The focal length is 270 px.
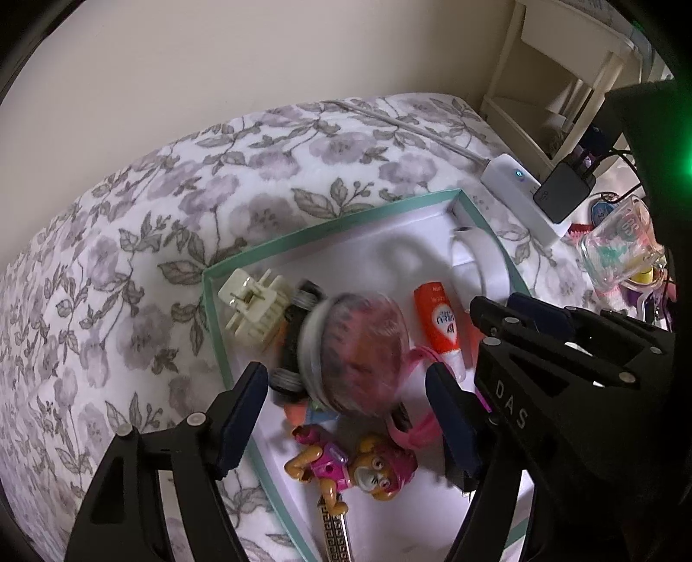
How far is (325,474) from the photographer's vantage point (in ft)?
0.438

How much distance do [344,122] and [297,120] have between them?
6.2cm

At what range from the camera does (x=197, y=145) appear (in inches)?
10.73

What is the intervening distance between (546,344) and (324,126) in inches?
12.71

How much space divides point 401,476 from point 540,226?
0.266m

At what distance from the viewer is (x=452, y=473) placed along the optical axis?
14.1cm

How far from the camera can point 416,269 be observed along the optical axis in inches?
8.28

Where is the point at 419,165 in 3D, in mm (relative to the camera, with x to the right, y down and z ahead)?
(82, -144, 258)

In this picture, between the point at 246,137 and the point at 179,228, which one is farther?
the point at 246,137

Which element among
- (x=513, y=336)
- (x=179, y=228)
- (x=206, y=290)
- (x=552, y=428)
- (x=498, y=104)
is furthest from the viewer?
(x=498, y=104)

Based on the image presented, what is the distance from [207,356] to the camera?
0.606ft

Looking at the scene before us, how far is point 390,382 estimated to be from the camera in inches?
4.57

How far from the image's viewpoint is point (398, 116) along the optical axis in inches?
11.67

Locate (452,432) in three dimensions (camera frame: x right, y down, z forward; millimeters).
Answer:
(38, 47, 79)

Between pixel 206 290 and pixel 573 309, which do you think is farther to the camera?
pixel 206 290

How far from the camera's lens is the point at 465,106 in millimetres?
323

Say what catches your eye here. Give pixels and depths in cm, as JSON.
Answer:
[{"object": "orange tube", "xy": [437, 329], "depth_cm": 17.1}, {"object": "teal-rimmed white box", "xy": [329, 229], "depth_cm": 19.9}]

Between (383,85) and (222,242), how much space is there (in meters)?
0.350
